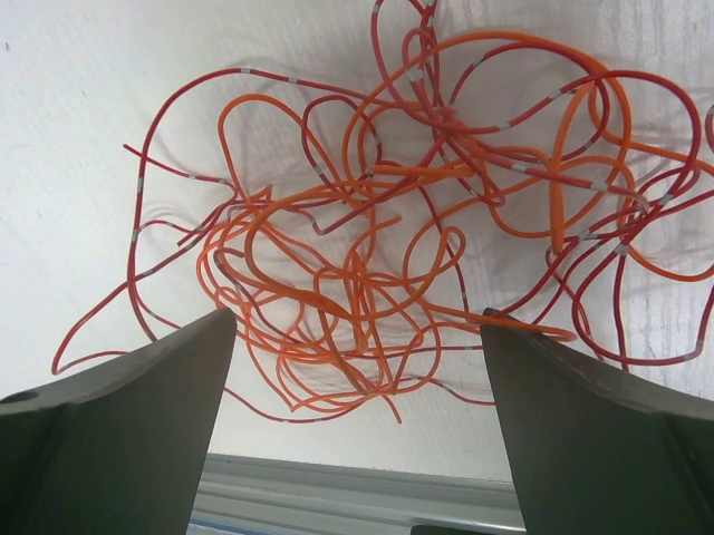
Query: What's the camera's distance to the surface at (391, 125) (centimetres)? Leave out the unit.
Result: 14.5
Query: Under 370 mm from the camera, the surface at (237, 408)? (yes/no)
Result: yes
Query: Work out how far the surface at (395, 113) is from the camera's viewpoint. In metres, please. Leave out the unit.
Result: 0.143
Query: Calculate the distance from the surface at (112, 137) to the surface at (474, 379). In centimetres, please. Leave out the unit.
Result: 19.4
